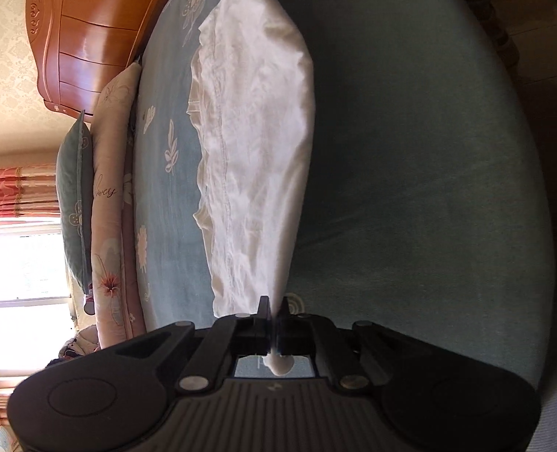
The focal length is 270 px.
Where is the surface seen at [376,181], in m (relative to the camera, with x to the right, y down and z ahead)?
(0.058, -0.027, 0.154)

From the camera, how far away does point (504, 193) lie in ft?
0.32

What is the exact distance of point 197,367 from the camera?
62 mm

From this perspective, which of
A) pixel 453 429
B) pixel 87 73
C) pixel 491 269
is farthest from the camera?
pixel 87 73

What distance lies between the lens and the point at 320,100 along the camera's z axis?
18.4 centimetres

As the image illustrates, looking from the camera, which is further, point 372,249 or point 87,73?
point 87,73

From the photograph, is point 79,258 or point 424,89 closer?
point 424,89

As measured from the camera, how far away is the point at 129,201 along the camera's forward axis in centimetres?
85.8

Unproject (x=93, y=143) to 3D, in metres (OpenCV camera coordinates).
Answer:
(-0.714, -0.331, 0.847)

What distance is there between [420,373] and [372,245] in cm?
10.8

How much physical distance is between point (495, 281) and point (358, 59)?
15.8 cm

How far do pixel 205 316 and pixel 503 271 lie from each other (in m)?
0.34

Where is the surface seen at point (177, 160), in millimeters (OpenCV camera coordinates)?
(-173, -114, 437)

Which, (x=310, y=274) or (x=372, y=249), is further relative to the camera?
(x=310, y=274)

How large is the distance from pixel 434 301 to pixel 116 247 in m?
0.91

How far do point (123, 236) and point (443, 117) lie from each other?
944 mm

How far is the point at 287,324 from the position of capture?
4.05 inches

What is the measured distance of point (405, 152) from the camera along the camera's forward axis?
0.454ft

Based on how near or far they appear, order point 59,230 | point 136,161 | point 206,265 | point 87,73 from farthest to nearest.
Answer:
point 59,230 > point 87,73 > point 136,161 > point 206,265

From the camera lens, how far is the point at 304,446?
0.04 metres

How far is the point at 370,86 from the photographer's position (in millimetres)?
151

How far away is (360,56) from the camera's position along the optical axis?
0.15 meters

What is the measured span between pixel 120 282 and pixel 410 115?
3.039 feet
